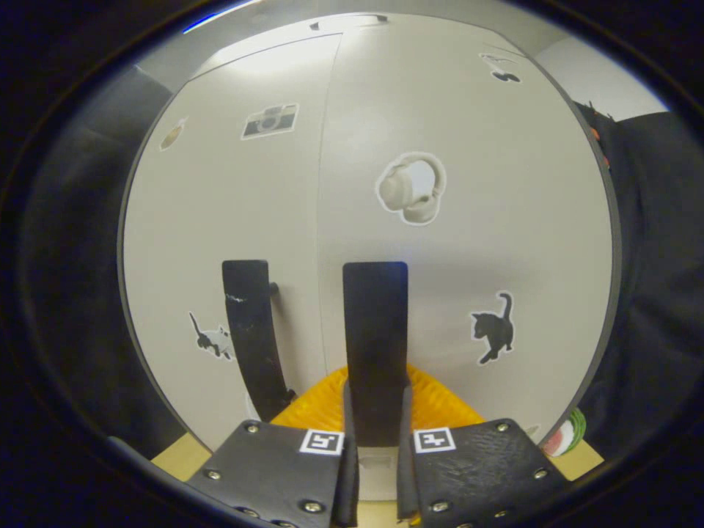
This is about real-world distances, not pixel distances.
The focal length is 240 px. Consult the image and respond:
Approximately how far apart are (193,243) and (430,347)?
0.684 feet

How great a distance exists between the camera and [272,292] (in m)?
0.16

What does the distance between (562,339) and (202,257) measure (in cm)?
31.4

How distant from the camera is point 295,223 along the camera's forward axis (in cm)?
15.7

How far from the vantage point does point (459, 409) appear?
0.07 m

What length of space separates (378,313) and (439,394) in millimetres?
56

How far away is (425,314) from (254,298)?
10.8cm

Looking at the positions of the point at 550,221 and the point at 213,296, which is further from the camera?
the point at 213,296

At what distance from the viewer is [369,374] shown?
0.359 feet

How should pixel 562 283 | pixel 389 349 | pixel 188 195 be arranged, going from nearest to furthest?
pixel 389 349
pixel 562 283
pixel 188 195

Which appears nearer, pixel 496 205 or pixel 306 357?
pixel 496 205

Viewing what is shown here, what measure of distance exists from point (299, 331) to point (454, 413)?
120 mm

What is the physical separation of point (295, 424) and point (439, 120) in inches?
8.96

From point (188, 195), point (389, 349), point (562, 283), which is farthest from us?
point (188, 195)

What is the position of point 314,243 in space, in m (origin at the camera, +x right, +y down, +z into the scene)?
(-0.025, -0.016, 0.156)

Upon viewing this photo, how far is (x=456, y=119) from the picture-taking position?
0.455 feet

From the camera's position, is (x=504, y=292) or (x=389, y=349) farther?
(x=504, y=292)

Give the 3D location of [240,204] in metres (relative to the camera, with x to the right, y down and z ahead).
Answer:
(-0.085, -0.050, 0.160)

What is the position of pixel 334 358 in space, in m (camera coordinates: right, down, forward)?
(-0.014, 0.078, 0.160)

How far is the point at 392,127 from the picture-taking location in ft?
0.48

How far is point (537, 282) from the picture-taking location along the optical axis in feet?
0.44

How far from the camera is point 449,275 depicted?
145 millimetres

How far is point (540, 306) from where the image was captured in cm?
13.5
